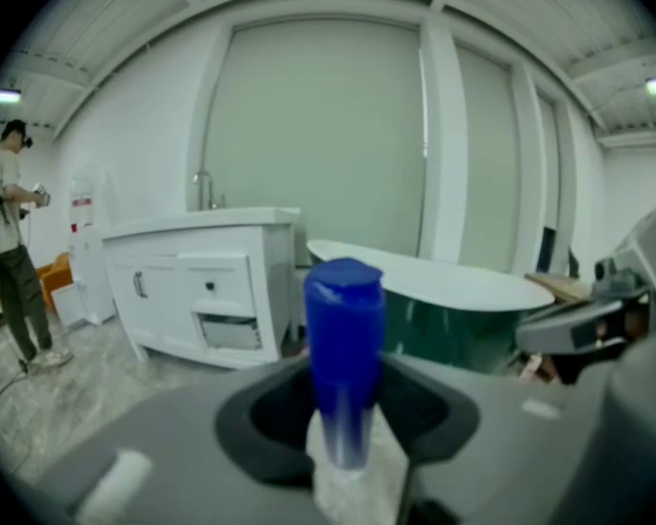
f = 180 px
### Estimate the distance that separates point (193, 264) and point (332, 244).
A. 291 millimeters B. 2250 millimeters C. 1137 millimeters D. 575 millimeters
D

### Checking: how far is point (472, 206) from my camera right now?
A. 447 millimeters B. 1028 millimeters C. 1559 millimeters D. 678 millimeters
B

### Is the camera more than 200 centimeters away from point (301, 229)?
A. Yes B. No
B

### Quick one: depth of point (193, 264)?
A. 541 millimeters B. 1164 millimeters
A

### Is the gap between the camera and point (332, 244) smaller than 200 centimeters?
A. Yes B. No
A

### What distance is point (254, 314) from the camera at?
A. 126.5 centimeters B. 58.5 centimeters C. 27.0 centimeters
B

